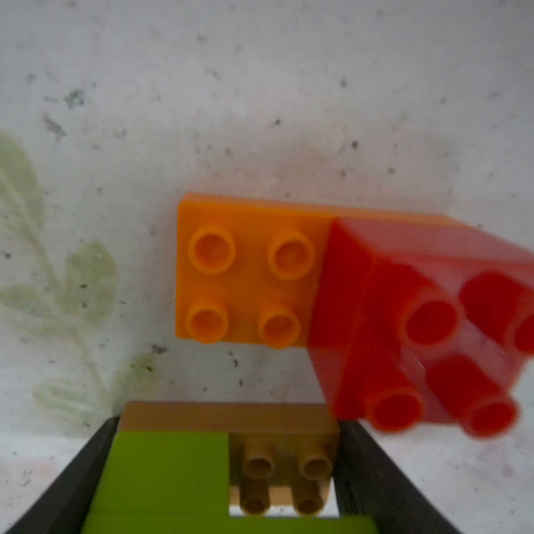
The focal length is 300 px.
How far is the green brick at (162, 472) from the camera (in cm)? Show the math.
Real size ~ 3.1 cm
Edges: (102, 471), (228, 474)
Apparent size = sqrt((228 - 102)**2 + (474 - 471)**2) = 126 px
Distance = focal length * real size / apparent size = 300 * 3.1 / 126 = 7.4 cm
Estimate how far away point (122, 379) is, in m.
0.090
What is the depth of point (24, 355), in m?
0.087
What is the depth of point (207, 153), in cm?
6.7
